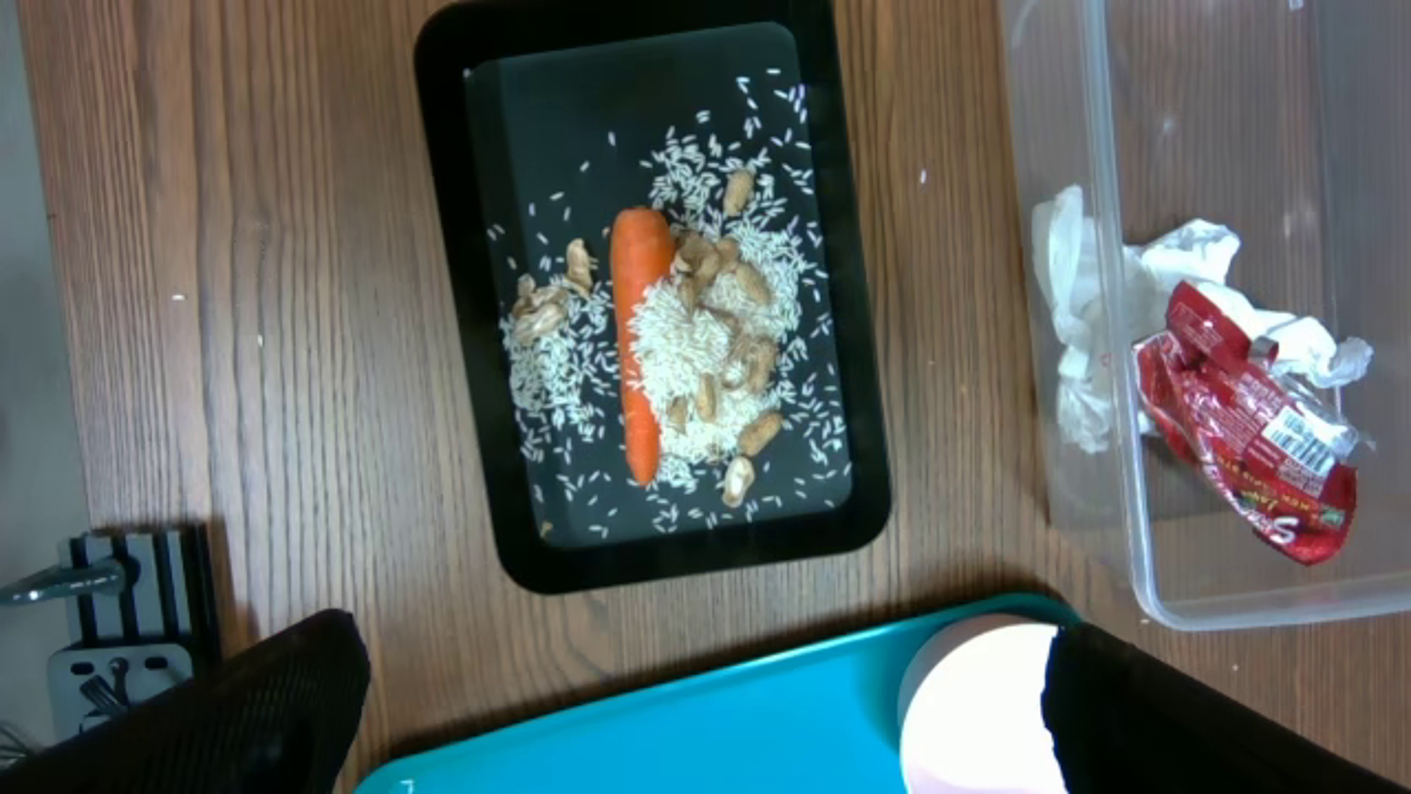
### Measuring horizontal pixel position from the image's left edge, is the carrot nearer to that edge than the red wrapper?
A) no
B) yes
B

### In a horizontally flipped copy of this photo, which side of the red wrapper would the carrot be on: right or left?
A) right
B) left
A

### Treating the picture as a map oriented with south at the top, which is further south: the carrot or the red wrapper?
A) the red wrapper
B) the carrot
B

